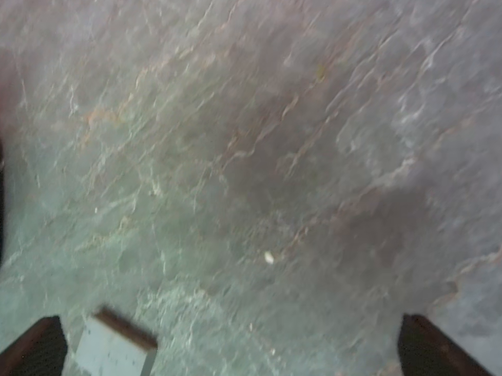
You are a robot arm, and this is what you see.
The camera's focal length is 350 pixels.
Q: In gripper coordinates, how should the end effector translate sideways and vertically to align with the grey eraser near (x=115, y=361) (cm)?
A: 6.2 cm left; 9.5 cm down
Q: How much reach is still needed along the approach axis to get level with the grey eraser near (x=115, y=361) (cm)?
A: 5.6 cm
